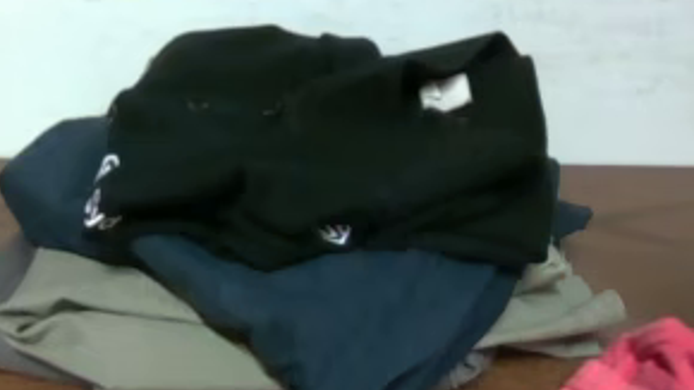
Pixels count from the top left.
Which is more close to camera, the spot at pixel (362,49) or the spot at pixel (386,151)?
Options: the spot at pixel (386,151) | the spot at pixel (362,49)
the spot at pixel (386,151)
Checking: how far is the spot at pixel (17,166) from my camera right now?
Options: 444 millimetres | 264 millimetres | 157 millimetres | 93 millimetres
444 millimetres
Not the pixel distance, the real one: how far is the spot at pixel (120,240) from the spot at pixel (386,151)?
Options: 82 millimetres | 140 millimetres
140 millimetres
From the camera, how far is the spot at pixel (120,240)?
Options: 181 millimetres | 394 millimetres
394 millimetres
For the spot at pixel (338,367) and the spot at pixel (130,5), which is farther from the camera?
Options: the spot at pixel (338,367) | the spot at pixel (130,5)
the spot at pixel (130,5)
Please compute the straight-line distance between the spot at pixel (554,106) and the spot at pixel (362,49).
Options: 116 millimetres | 330 millimetres | 196 millimetres
196 millimetres
What's the distance to the spot at pixel (554,106) from the camera position?
Options: 403 millimetres | 1332 millimetres | 600 millimetres | 894 millimetres
600 millimetres
How far apart are the spot at pixel (338,367) and the spot at pixel (130,5) in real space, point to point?
Options: 195 millimetres | 365 millimetres
365 millimetres
